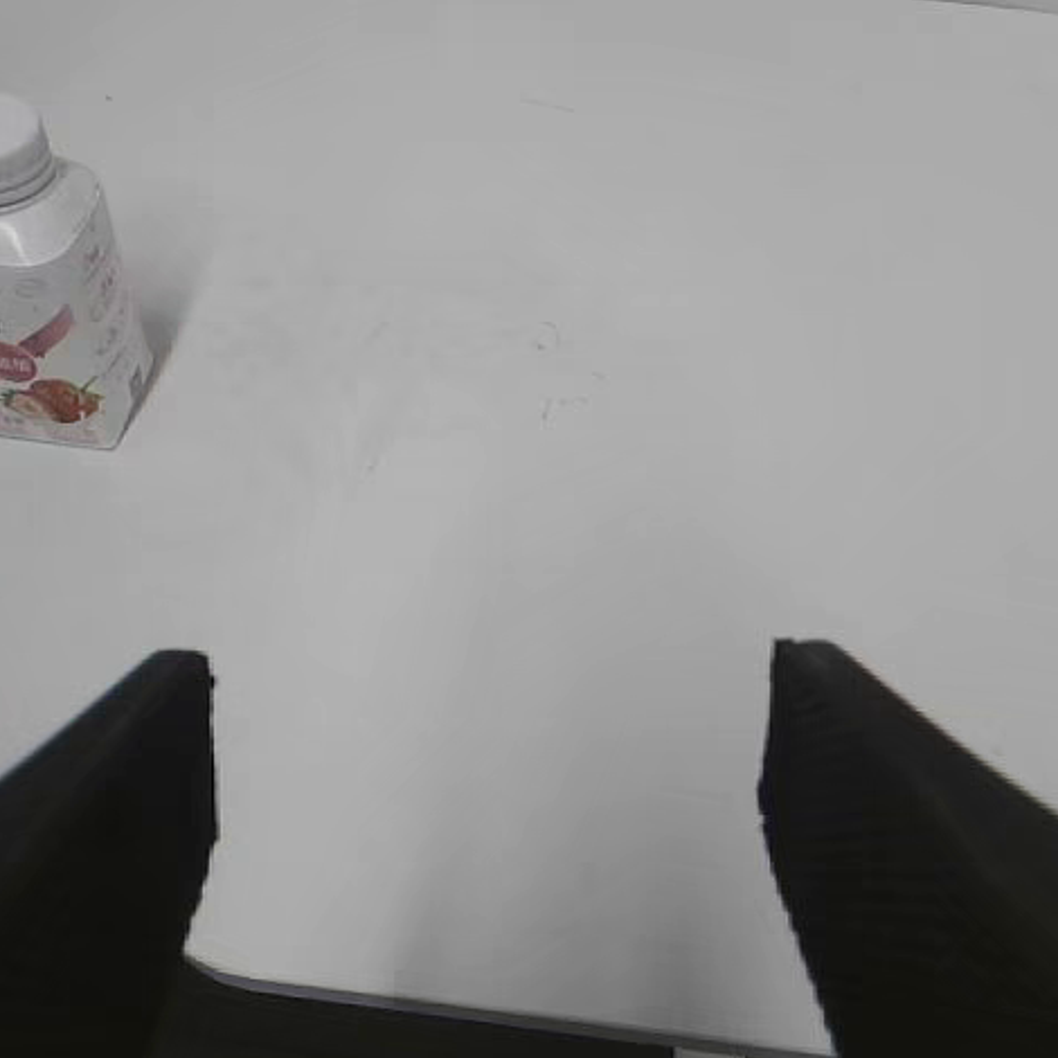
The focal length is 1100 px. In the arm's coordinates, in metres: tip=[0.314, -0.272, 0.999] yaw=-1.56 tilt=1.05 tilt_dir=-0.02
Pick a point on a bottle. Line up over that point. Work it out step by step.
Bottle: at (25, 302)
Spot straight below the gripper: below the image
Offset right in the image: about -0.145 m
Offset up in the image: about 0.225 m
Image right, in the arm's axes = (cos(yaw), sin(yaw)) = (cos(-1.56), sin(-1.56)) = (0.011, -1.000)
Image up, in the arm's axes = (-sin(yaw), cos(yaw)) = (1.000, 0.011)
Move = offset right * image right + offset up * image up = -0.145 * (0.011, -1.000) + 0.225 * (1.000, 0.011) = (0.223, 0.147) m
Target = tip + move = (0.314, -0.272) + (0.223, 0.147) = (0.537, -0.125) m
Length of the move = sqrt(0.223^2 + 0.147^2) = 0.267 m
Already lined up (within 0.02 m)? 0.267 >= 0.02, so no
